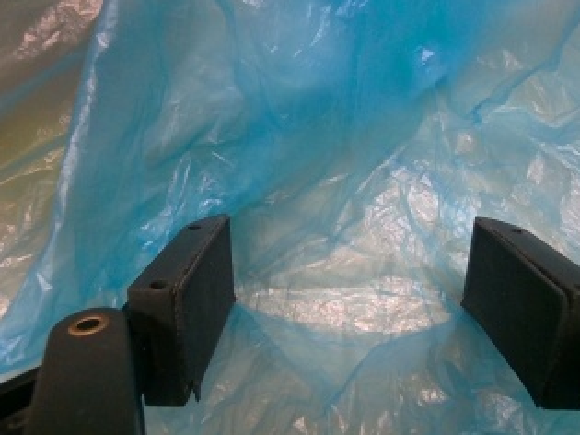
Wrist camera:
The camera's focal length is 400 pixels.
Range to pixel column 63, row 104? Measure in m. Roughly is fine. Close to 0.15 m.
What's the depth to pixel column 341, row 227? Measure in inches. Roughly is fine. Maybe 5 in.
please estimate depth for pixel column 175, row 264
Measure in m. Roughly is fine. It's roughly 0.08 m from the lens.
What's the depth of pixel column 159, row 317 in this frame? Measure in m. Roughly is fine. Roughly 0.07 m from the viewpoint.
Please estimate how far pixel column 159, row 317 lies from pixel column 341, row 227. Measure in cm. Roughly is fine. Best guess: 6 cm.
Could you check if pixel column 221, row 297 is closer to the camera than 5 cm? Nope
